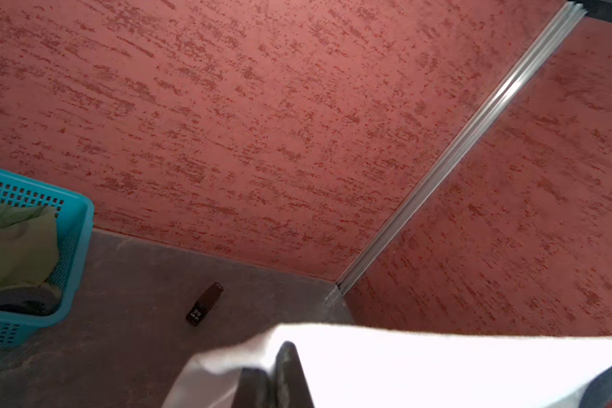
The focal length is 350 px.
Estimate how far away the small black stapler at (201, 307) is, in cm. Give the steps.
Physical span ~ 9.8 cm
Opposite edges: (189, 323), (219, 284)
Span in the image = sqrt((219 - 189)**2 + (323 - 284)**2) = 49 px
Depth = focal length * physical span / span in the image = 350 * 9.8 / 49 = 70.0 cm
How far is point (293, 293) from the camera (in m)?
0.96
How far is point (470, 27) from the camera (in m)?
0.78
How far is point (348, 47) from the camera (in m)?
0.71
